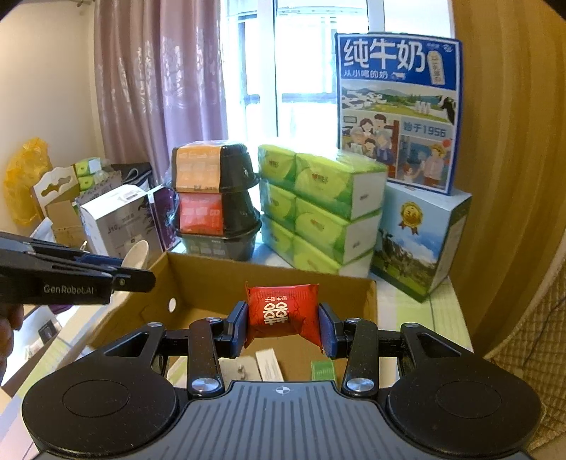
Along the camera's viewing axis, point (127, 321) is 328 mm out.
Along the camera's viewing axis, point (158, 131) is 1335 mm out.
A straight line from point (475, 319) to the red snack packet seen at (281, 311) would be 899 mm long.
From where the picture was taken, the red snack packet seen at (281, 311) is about 111 mm away.
